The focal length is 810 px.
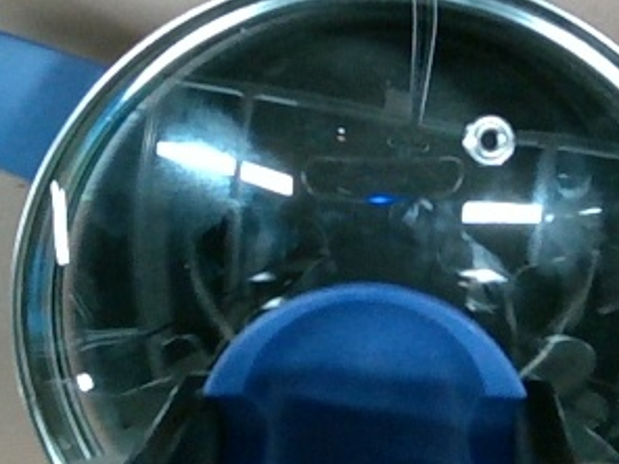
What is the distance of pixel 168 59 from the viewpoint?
18.0 cm

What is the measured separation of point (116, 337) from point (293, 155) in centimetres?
6.2

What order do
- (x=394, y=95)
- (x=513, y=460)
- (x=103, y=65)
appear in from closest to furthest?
(x=513, y=460) < (x=394, y=95) < (x=103, y=65)

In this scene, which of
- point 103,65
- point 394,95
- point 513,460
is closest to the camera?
point 513,460

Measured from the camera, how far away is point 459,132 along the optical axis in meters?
0.178

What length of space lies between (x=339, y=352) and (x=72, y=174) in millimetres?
79

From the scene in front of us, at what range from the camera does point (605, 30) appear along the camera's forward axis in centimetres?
27.1

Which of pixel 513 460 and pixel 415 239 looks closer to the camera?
pixel 513 460

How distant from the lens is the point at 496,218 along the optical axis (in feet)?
0.592

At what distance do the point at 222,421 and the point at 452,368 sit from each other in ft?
0.137

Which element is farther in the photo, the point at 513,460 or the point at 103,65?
the point at 103,65

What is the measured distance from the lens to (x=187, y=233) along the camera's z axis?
0.194 metres

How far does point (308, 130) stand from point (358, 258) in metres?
0.031

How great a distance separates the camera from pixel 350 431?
0.497 ft

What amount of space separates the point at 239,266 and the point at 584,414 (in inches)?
3.50

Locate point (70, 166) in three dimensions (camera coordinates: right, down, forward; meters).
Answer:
(-0.052, -0.015, 0.187)

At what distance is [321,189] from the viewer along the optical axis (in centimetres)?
18.3

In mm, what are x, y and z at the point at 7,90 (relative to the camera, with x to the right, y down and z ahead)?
(-77, -37, 218)

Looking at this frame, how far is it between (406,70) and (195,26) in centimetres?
4.7

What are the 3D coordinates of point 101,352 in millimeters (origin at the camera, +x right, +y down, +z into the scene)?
(-48, 28, 204)

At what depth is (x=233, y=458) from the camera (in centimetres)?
15.2

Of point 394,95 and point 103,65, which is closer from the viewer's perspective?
point 394,95

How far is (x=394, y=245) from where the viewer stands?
182 mm
